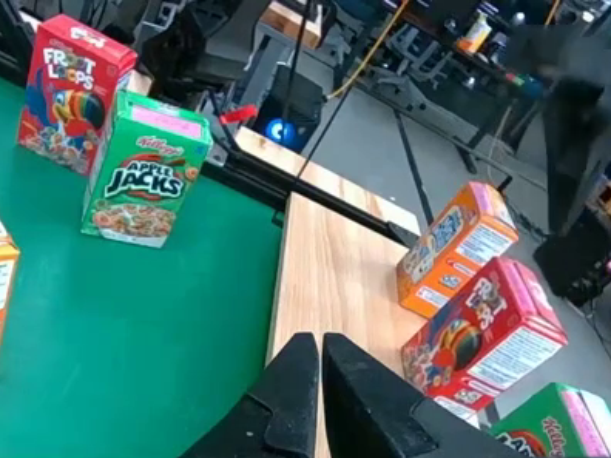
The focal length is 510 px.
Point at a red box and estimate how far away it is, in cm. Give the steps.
Pixel: (491, 336)
Endpoints: (449, 302), (517, 378)
Apparent span = √((517 - 449)² + (378 - 302)²) = 102 px
Actual span ≈ 7.6 cm
Distance = focal length · actual span / apparent span = 510 · 7.6 / 102 = 38.0 cm
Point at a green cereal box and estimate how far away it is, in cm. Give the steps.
Pixel: (151, 154)
Endpoints: (96, 158), (188, 189)
Apparent span = √((188 - 96)² + (189 - 158)²) = 97 px
Actual span ≈ 7.5 cm
Distance = focal length · actual span / apparent span = 510 · 7.5 / 97 = 39.4 cm
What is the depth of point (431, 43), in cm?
419.7
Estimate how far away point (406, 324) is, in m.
0.483
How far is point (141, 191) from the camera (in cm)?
41.3
